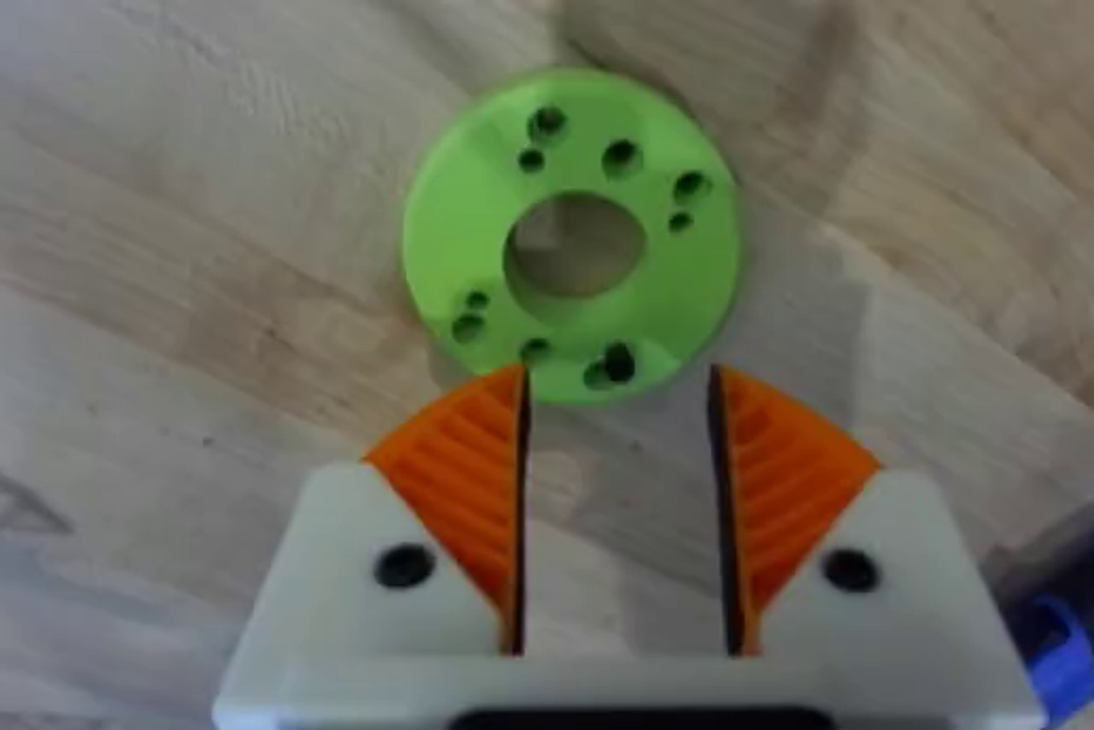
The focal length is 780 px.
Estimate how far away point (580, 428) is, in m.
0.250
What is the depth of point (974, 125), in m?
0.209
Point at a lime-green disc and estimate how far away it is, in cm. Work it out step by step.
Position in the image: (574, 134)
Edge pixels: (419, 171), (731, 300)
Span in pixels = √((731 − 419)² + (300 − 171)²) = 338 px
Actual span ≈ 8.6 cm
Depth = focal length × actual span ÷ span in pixels = 780 × 8.6 ÷ 338 = 19.8 cm
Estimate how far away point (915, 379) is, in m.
0.250
